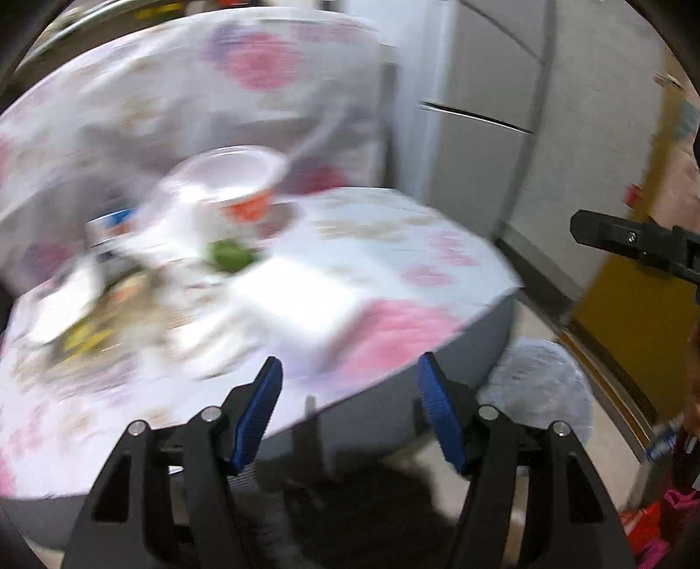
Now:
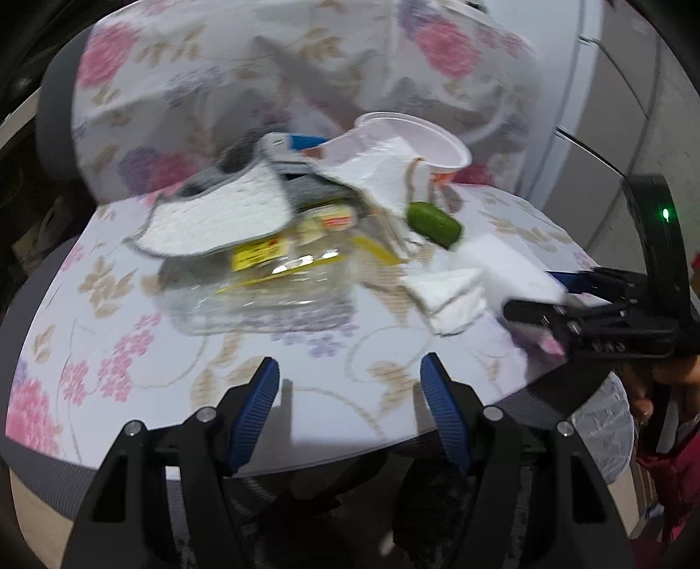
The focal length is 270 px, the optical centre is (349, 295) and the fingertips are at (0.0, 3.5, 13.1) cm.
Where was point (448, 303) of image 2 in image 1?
[204, 347]
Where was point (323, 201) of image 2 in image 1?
[125, 273]
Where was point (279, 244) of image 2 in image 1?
[93, 321]
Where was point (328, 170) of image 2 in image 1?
[125, 244]
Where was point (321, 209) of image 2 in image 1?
[124, 281]
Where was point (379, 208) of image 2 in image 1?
[158, 268]
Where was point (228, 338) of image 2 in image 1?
[71, 401]
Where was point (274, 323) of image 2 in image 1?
[93, 385]
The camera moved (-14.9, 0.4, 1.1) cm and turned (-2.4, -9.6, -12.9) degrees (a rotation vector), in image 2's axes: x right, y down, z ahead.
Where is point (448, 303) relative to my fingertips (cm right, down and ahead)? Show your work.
Match in image 1: (204, 347)
Lens distortion: too large to triangulate
Depth ≈ 17.7 cm
Right of the camera ≈ 6.9 cm
Down from the camera ≈ 0.6 cm
Offset = (right, down, depth) - fingertips = (6.9, 0.6, 17.7) - (0.0, 3.5, 13.1) = (6.9, -2.9, 4.6) cm
Between the fingers? no
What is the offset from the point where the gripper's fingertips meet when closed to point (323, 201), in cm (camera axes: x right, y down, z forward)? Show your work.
Match in image 1: (125, 273)
Lens distortion: too large to triangulate
Depth ≈ 21.5 cm
Right of the camera ≈ -2.1 cm
Down from the camera ≈ -7.8 cm
Offset = (right, down, depth) - fingertips = (-2.1, -7.8, 21.5) - (0.0, 3.5, 13.1) = (-2.1, -11.3, 8.4) cm
Between the fingers? no
